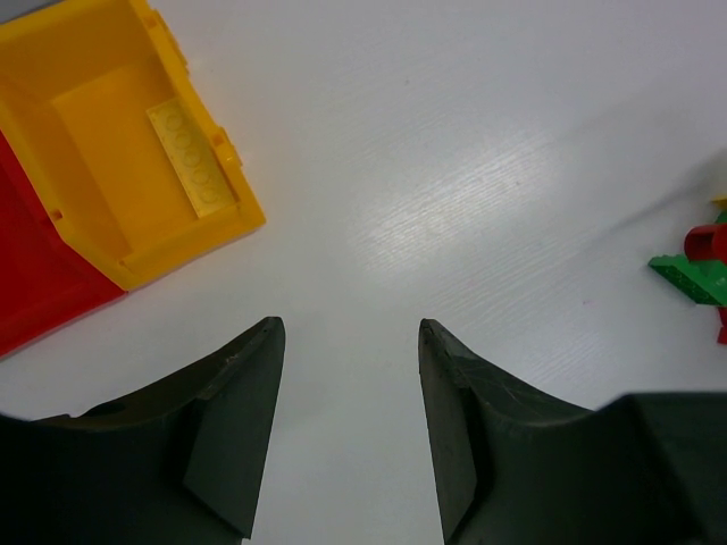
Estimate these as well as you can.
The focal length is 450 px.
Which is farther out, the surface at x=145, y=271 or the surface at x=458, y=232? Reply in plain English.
The surface at x=458, y=232 lies farther out.
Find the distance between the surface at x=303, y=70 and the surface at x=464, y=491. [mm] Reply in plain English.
Best guess: 365mm.
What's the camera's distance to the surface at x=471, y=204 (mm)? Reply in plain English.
Somewhere near 384mm.
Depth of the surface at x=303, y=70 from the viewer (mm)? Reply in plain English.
The camera is 368mm from the surface at x=303, y=70.
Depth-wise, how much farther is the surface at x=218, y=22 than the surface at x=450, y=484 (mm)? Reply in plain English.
Estimated 267mm.
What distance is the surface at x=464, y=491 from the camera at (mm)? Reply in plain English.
Depth: 78mm.
